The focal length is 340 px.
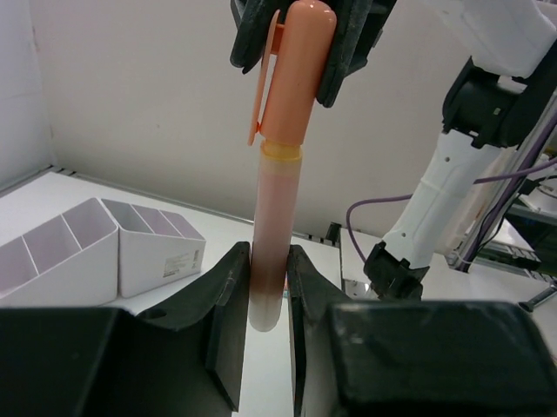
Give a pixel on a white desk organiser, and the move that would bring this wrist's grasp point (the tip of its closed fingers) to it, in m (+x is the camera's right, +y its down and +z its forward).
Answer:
[160,256], offset (-0.180, 0.051, 0.374)

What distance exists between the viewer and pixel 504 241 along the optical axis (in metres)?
0.98

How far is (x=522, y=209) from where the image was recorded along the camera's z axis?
1183mm

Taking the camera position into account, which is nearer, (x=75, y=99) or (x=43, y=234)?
(x=43, y=234)

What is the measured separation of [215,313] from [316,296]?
26 millimetres

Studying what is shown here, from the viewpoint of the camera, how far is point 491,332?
0.03m

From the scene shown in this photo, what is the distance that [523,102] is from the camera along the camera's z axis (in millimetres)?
364

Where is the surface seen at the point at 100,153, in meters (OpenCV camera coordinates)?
(-0.447, -0.147, 0.835)

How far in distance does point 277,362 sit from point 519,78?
465 mm

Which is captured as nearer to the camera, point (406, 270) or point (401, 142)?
point (406, 270)

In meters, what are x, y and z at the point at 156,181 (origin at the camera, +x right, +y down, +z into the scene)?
(-0.315, -0.080, 0.857)

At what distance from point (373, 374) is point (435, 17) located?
74.9cm

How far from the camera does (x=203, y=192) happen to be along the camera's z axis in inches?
33.77

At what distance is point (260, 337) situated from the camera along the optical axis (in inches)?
20.51

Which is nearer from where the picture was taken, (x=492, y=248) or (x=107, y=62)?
(x=107, y=62)

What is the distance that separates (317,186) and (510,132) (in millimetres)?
470

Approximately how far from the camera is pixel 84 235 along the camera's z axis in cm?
47.5

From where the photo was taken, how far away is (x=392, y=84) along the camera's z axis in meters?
0.69
